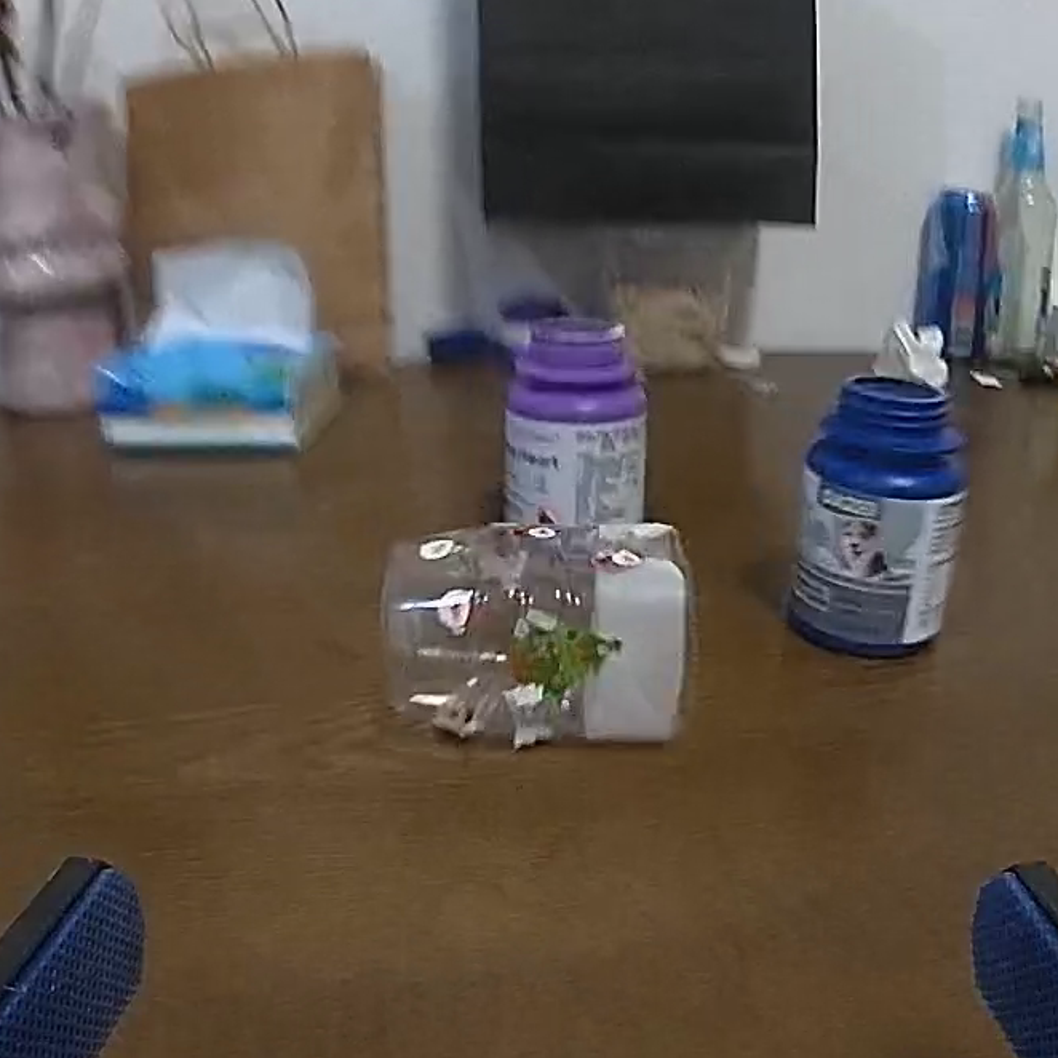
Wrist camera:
Q: In terms of distance to the camera, which is greater: the tissue box or the purple bottle at (576,424)?
A: tissue box
Q: The brown table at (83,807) and the blue bottle at (873,518): which one is nearer to the camera?
A: brown table
Q: Sanity check: how long is the blue bottle at (873,518) really? In m, please. Round it.
A: 0.10
